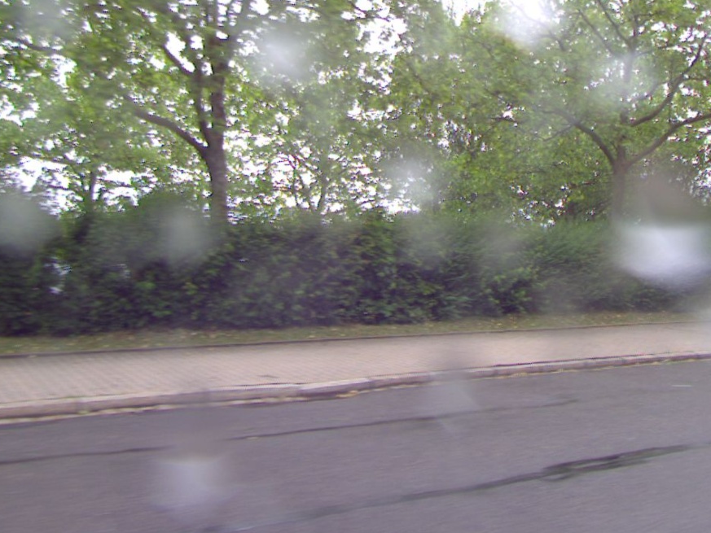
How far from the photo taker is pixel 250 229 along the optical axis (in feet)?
46.3

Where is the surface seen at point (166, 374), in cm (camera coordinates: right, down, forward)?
(-226, 124, 959)

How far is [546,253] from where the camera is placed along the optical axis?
17.3m

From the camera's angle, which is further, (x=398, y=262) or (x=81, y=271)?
(x=398, y=262)

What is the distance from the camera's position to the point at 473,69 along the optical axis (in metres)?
17.5

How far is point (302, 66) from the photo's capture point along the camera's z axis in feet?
39.0

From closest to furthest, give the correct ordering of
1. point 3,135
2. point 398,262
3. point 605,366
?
point 605,366 < point 398,262 < point 3,135

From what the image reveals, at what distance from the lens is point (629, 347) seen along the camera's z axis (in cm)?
1287

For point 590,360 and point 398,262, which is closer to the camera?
point 590,360

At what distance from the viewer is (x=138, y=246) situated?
13245 mm

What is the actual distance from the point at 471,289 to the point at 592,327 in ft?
8.25

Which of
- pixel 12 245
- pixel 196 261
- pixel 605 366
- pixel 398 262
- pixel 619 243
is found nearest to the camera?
pixel 605 366

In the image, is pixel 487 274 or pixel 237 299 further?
pixel 487 274

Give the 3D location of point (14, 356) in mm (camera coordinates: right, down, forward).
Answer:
(-4562, 1162, 10713)

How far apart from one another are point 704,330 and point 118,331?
430 inches

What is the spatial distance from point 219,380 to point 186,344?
289cm

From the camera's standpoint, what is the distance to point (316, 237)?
14.2 metres

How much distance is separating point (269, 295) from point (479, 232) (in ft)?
16.3

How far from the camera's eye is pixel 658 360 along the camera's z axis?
40.0 feet

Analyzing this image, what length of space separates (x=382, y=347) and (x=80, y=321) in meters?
4.96

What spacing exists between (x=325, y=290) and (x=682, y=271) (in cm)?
966

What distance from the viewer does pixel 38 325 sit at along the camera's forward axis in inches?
503

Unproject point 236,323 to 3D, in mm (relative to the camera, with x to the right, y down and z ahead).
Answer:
(-2075, 953, 13993)
